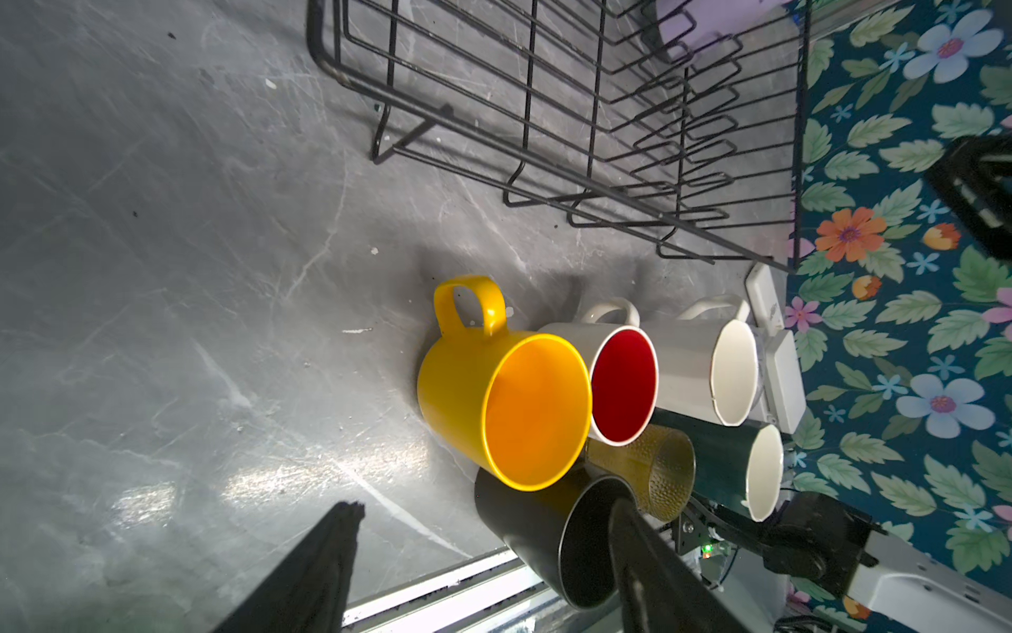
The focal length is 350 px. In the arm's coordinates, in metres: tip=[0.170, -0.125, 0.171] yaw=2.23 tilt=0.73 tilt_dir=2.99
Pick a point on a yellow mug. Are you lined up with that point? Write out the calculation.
Yellow mug: at (525, 414)
Spot straight below the gripper: (345, 406)
Gap right in the picture ≈ 0.107 m
Gap up in the picture ≈ -0.008 m
Picture right, in the arm's axes = (cos(yaw), sin(yaw)) = (cos(2.23), sin(2.23)) = (-0.612, 0.790)
Picture up, in the arm's axes = (-sin(yaw), cos(yaw)) = (-0.790, -0.612)
Move = gap right · picture right + gap up · picture up = 0.107 · (-0.612, 0.790) + (-0.008) · (-0.790, -0.612) = (-0.059, 0.089) m
New position = tip + move = (0.170, -0.125) + (-0.059, 0.089) = (0.111, -0.036) m
Length of the move = √((-0.059)² + 0.089²) = 0.107 m
Lined up (within 0.02 m)? 0.107 ≥ 0.02, so no
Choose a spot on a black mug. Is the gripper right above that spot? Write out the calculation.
Black mug: at (550, 524)
Spot straight below the gripper: (345, 406)
Gap right in the picture ≈ 0.106 m
Gap up in the picture ≈ -0.068 m
Picture right, in the arm's axes = (cos(yaw), sin(yaw)) = (cos(2.23), sin(2.23)) = (-0.612, 0.790)
Picture up, in the arm's axes = (-sin(yaw), cos(yaw)) = (-0.790, -0.612)
Move = gap right · picture right + gap up · picture up = 0.106 · (-0.612, 0.790) + (-0.068) · (-0.790, -0.612) = (-0.011, 0.125) m
New position = tip + move = (0.170, -0.125) + (-0.011, 0.125) = (0.159, 0.000) m
Length of the move = √((-0.011)² + 0.125²) = 0.125 m
Lined up (within 0.02 m)? 0.125 ≥ 0.02, so no
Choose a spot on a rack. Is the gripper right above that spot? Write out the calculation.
Rack: at (616, 126)
Spot straight below the gripper: (345, 406)
Gap right in the picture ≈ 0.268 m
Gap up in the picture ≈ 0.245 m
Picture right, in the arm's axes = (cos(yaw), sin(yaw)) = (cos(2.23), sin(2.23)) = (-0.612, 0.790)
Picture up, in the arm's axes = (-sin(yaw), cos(yaw)) = (-0.790, -0.612)
Move = gap right · picture right + gap up · picture up = 0.268 · (-0.612, 0.790) + 0.245 · (-0.790, -0.612) = (-0.358, 0.062) m
New position = tip + move = (0.170, -0.125) + (-0.358, 0.062) = (-0.188, -0.063) m
Length of the move = √((-0.358)² + 0.062²) = 0.363 m
Lined up (within 0.02 m)? 0.363 ≥ 0.02, so no
